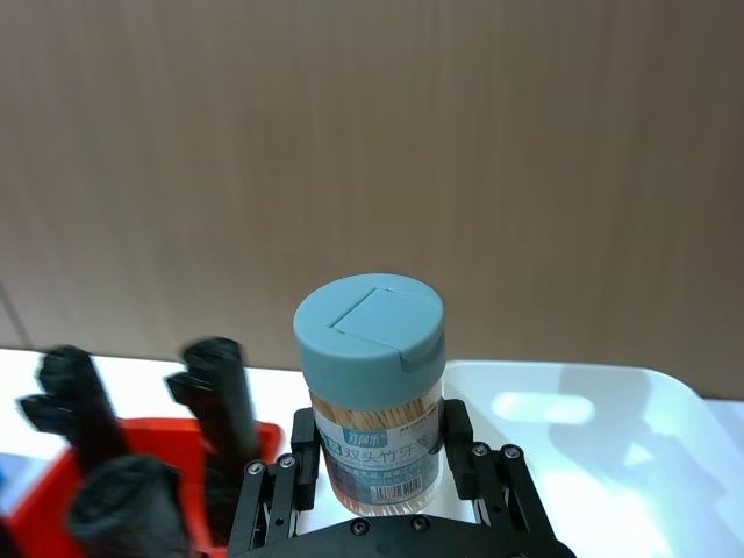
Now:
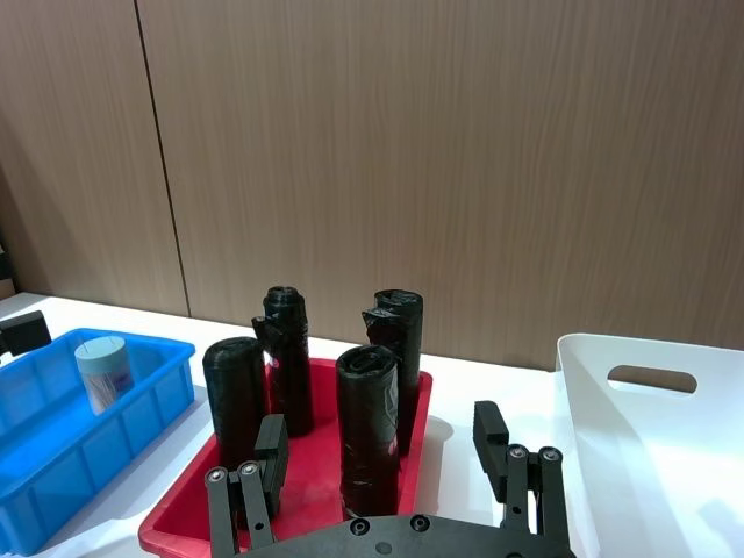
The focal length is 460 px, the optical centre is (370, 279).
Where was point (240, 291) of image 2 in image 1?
[82, 316]
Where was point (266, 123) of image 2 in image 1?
[61, 111]
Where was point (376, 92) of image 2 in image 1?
[189, 64]
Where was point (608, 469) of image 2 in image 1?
hidden
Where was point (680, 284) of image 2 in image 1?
[575, 278]
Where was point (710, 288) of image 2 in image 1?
[608, 281]
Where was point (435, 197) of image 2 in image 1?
[286, 193]
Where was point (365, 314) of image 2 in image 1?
[172, 380]
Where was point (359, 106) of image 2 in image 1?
[172, 83]
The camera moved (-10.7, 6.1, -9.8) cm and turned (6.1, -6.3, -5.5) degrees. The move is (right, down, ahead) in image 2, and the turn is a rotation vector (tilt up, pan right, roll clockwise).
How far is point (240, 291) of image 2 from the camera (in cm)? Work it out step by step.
Match in image 1: (82, 316)
Lens distortion: small
With the camera's turn undone = (82, 316) rotated by (-6.1, 6.3, 5.5) degrees = (141, 338)
Parallax in x = 141 − 240 = -99 px
Pixels from centre = 141 − 370 = -229 px
Depth = (focal length × move right − pixels from centre × move ahead) ÷ parallax = (460 × (-10.7) − (-229) × (-9.8)) ÷ (-99) = (-4922 − 2244.2) ÷ (-99) = -7166.2 ÷ (-99) = 72.4 cm
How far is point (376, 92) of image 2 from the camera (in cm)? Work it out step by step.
Match in image 1: (189, 64)
Lens distortion: small
With the camera's turn undone = (189, 64) rotated by (-6.1, 6.3, 5.5) degrees = (269, 114)
Parallax in x = 269 − 376 = -107 px
Pixels from centre = 269 − 370 = -101 px
Depth = (focal length × move right − pixels from centre × move ahead) ÷ parallax = (460 × (-10.7) − (-101) × (-9.8)) ÷ (-107) = (-4922 − 989.8) ÷ (-107) = -5911.8 ÷ (-107) = 55.3 cm
